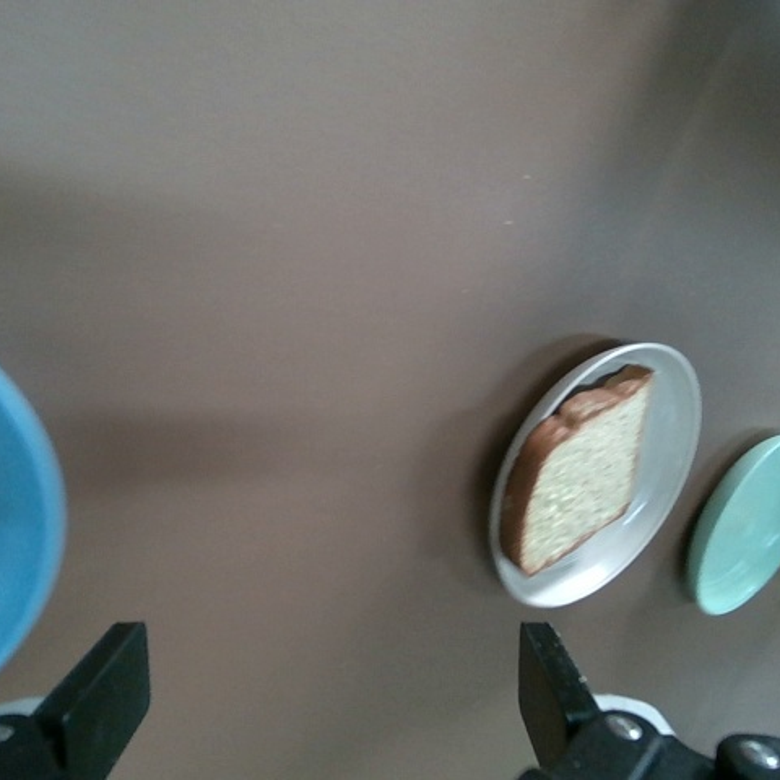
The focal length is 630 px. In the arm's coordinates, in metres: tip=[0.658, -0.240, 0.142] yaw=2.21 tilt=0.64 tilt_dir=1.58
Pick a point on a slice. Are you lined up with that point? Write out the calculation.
Slice: at (571, 483)
Going straight down, the gripper lands at: (180, 418)
Error right in the picture ≈ 0.210 m
Error up in the picture ≈ -0.086 m
Picture right, in the arm's axes = (cos(yaw), sin(yaw)) = (cos(2.21), sin(2.21)) = (-0.597, 0.803)
Picture up, in the arm's axes = (-sin(yaw), cos(yaw)) = (-0.803, -0.597)
Move = error right * picture right + error up * picture up = 0.210 * (-0.597, 0.803) + (-0.086) * (-0.803, -0.597) = (-0.056, 0.220) m
Goal = tip + move = (0.658, -0.240) + (-0.056, 0.220) = (0.602, -0.020) m
Distance to move = sqrt((-0.056)^2 + 0.220^2) = 0.227 m
Lined up (within 0.02 m)? 0.227 >= 0.02, so no
